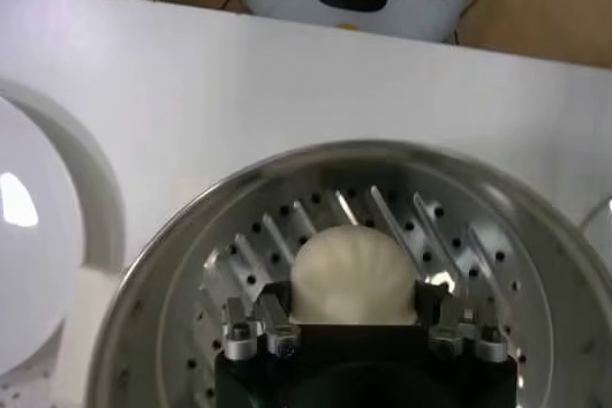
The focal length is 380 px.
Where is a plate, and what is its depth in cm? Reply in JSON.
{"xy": [22, 216], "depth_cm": 39.8}
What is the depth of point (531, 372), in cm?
27.5
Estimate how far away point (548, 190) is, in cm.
41.6
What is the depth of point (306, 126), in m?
0.404
